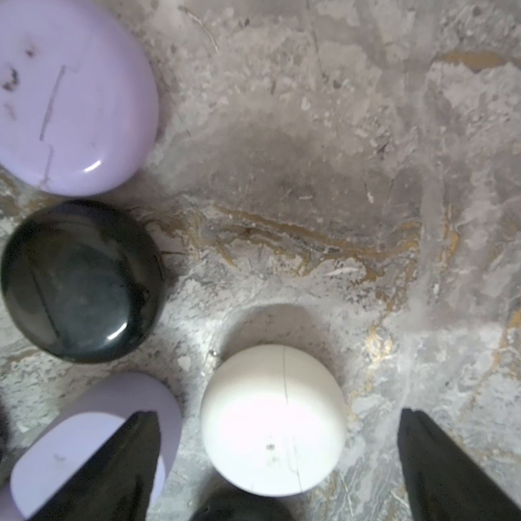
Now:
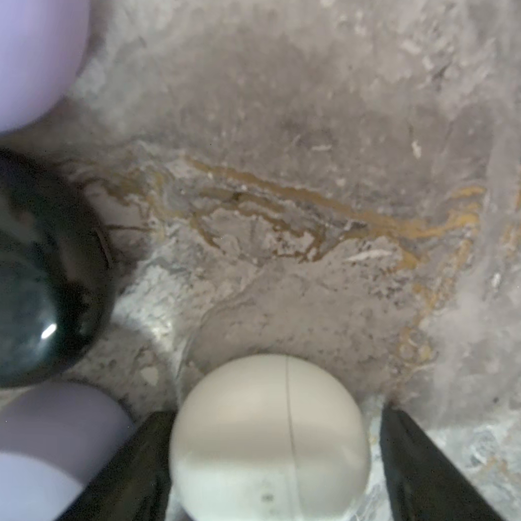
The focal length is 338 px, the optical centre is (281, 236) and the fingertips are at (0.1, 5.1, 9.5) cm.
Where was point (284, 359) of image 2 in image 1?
[282, 348]
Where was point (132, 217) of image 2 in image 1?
[177, 245]
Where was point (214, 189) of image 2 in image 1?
[233, 226]
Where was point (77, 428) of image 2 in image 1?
[140, 398]
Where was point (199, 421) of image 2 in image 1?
[220, 394]
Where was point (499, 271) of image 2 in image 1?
[437, 282]
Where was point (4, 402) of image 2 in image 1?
[76, 384]
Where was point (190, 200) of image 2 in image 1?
[217, 233]
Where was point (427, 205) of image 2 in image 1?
[381, 235]
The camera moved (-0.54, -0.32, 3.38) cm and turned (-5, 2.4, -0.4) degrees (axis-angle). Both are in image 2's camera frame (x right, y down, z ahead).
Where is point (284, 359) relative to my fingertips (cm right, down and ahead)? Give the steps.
Match in image 1: (282, 348)
Lens distortion: small
Corrected for the turn = (282, 348) rotated by (5, -2.4, 0.4) degrees = (267, 316)
Disparity in y = 316 − 359 = -43 px
Pixels from centre = 316 − 236 = 80 px
Depth = (focal length × move down − pixels from centre × move ahead) ÷ disparity = (338 × (-0.32) − 80 × 3.38) ÷ (-43) = (-108.16 − 270.4) ÷ (-43) = -378.56 ÷ (-43) = 8.8 cm
Right of the camera ≈ 0.1 cm
Down from the camera ≈ 3.0 cm
From the fingertips = (right, down, depth) − fingertips = (0.1, 3.0, 8.8) − (0.1, 5.1, 9.5) = (0.0, -2.1, -0.7) cm
Is that point where the fingertips would close? no
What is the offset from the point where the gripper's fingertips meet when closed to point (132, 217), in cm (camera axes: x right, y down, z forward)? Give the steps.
Match in image 1: (177, 245)
Lens distortion: small
Corrected for the turn = (177, 245) rotated by (5, -2.4, 0.4) degrees = (161, 215)
Disparity in x = 161 − 132 = 29 px
Pixels from centre = 161 − 281 = -120 px
Depth = (focal length × move right − pixels from centre × move ahead) ÷ disparity = (338 × (-0.54) − (-120) × 3.38) ÷ 29 = (-182.52 − (-405.6)) ÷ 29 = 223.08 ÷ 29 = 7.7 cm
Right of the camera = (x − centre x) × depth ÷ focal length = (132 − 281) × 7.7 ÷ 338 = -3.4 cm
Down from the camera = (y − centre y) × depth ÷ focal length = (217 − 236) × 7.7 ÷ 338 = -0.4 cm
From the fingertips = (right, down, depth) − fingertips = (-3.4, -0.4, 7.7) − (0.1, 5.1, 9.5) = (-3.5, -5.5, -1.8) cm
Is that point where the fingertips would close? no
